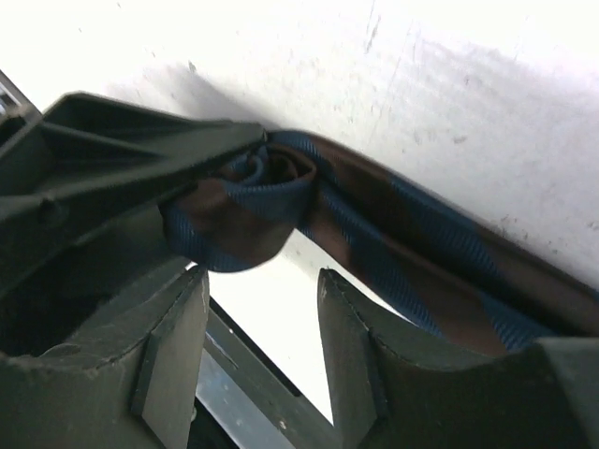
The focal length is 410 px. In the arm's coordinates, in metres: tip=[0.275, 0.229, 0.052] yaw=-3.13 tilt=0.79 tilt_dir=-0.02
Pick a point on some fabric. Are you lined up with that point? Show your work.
Fabric: at (470, 287)
Spot straight below the gripper: (287, 252)
Gap right in the image ≈ 0.058 m
Gap up in the image ≈ 0.019 m (measured parallel to the ground, though from here the point appears below the landing spot)
Image right, in the arm's axes = (cos(yaw), sin(yaw)) = (cos(-3.13), sin(-3.13)) = (-1.000, -0.012)
Image up, in the arm's axes = (-sin(yaw), cos(yaw)) = (0.012, -1.000)
Move = gap right * image right + gap up * image up = 0.058 * (-1.000, -0.012) + 0.019 * (0.012, -1.000) = (-0.058, -0.020) m
New position = tip + move = (0.275, 0.229) + (-0.058, -0.020) = (0.217, 0.209) m
Distance to move = sqrt((-0.058)^2 + (-0.020)^2) = 0.061 m
Lined up (within 0.02 m)? 0.061 >= 0.02, so no
